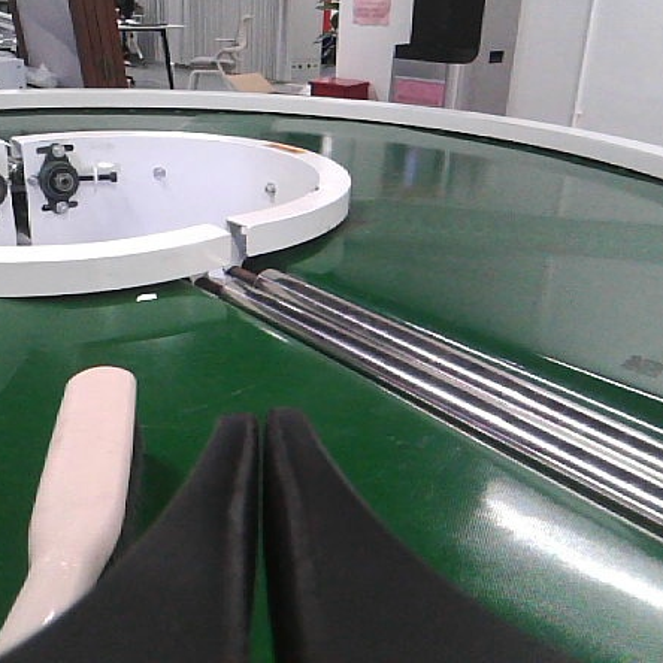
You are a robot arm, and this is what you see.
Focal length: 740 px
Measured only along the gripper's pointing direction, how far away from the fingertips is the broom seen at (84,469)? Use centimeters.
about 16.6 centimetres
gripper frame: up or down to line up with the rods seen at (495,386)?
down
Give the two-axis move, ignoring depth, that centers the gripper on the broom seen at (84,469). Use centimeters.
left 7.3 centimetres, down 12.0 centimetres
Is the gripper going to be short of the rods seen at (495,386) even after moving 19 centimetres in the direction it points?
yep
